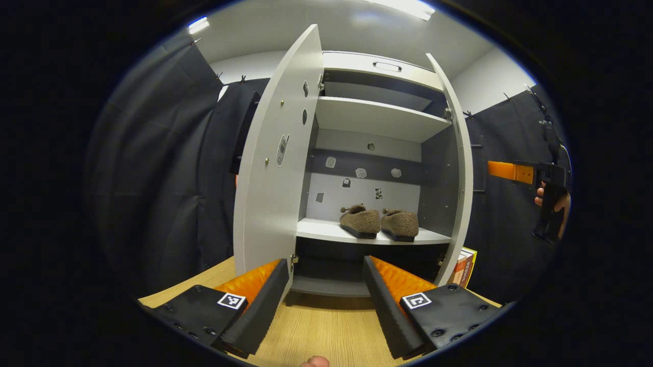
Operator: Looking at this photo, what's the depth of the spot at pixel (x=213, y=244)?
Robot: About 94.6 centimetres.
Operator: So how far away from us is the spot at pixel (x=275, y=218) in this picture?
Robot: About 28.9 centimetres.
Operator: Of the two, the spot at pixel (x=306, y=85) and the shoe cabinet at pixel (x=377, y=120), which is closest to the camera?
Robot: The spot at pixel (x=306, y=85).
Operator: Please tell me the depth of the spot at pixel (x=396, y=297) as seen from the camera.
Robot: About 7.5 centimetres.
